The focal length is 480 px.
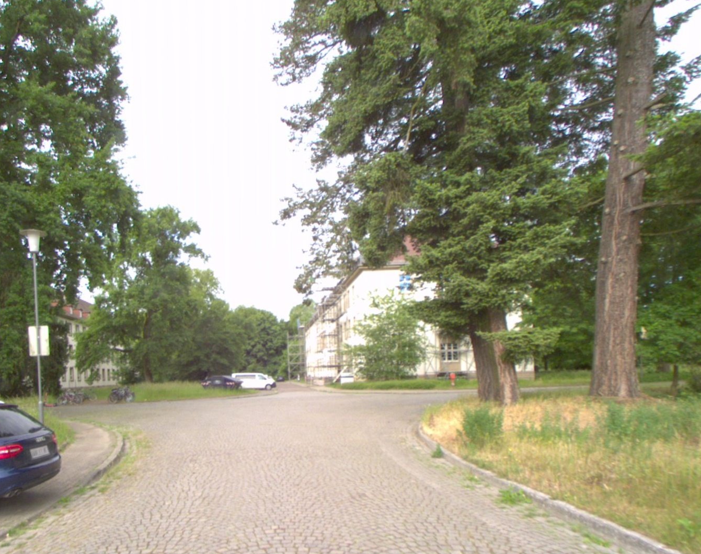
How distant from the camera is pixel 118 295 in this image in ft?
167

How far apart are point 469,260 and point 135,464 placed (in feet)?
31.7

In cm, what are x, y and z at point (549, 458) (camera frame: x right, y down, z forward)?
(301, 277, 753)

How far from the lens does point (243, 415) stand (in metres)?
18.6

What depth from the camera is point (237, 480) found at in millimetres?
7085

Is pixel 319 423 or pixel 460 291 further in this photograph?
pixel 319 423

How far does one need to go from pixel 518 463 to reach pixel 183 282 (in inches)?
2086

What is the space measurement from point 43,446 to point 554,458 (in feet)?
24.1

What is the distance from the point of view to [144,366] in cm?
6232

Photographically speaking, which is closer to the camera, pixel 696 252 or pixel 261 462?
pixel 261 462

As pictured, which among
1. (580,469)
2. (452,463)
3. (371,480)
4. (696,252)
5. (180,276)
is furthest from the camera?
(180,276)

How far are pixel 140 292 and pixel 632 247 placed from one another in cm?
4736

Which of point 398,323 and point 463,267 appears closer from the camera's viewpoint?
point 463,267

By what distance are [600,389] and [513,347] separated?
295 cm

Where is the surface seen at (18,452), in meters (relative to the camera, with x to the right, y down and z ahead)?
(-4.00, 2.03, 4.86)

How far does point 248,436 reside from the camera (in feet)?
40.6

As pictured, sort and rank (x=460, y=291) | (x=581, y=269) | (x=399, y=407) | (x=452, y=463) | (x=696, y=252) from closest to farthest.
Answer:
(x=452, y=463) < (x=460, y=291) < (x=696, y=252) < (x=581, y=269) < (x=399, y=407)

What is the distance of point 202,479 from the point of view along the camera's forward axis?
7169 millimetres

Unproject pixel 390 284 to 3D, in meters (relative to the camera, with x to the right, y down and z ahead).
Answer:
(3.64, 0.86, 49.89)

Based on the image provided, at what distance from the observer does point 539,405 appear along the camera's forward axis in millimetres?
13126

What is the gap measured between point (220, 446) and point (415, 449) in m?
4.54

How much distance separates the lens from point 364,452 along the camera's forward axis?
9932 mm

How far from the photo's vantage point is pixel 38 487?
5.03 metres
